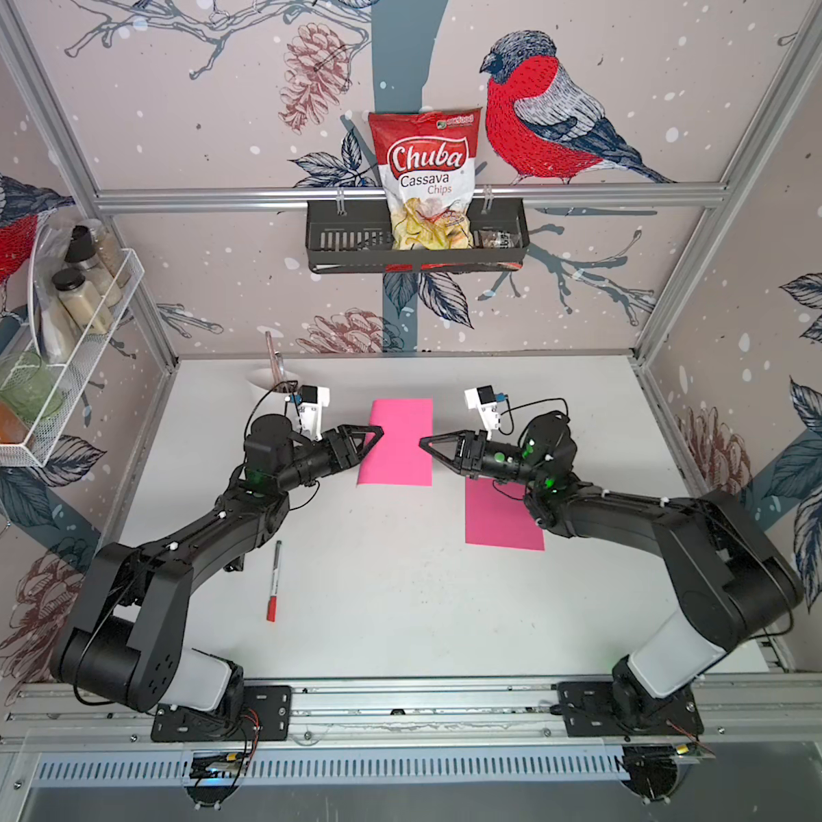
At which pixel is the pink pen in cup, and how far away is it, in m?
(275, 359), 1.055 m
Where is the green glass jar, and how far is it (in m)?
(23, 381), 0.704 m
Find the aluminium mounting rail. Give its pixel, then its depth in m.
(52, 718), 0.759 m
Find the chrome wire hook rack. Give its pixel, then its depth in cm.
(1, 482), 75.5 cm
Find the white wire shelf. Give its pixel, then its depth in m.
(81, 279), 0.773 m
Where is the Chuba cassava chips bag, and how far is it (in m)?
(426, 158), 0.813 m
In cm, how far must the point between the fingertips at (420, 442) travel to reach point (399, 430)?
3.9
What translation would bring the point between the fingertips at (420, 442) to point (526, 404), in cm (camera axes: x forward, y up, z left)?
-2.2, 6.1, -16.5
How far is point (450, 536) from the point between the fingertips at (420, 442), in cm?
23.5
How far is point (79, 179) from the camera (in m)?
0.899
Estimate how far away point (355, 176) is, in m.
0.961
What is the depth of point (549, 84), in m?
0.841
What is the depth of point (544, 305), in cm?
119.9
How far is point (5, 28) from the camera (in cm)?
72.2
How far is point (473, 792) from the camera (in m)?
0.693
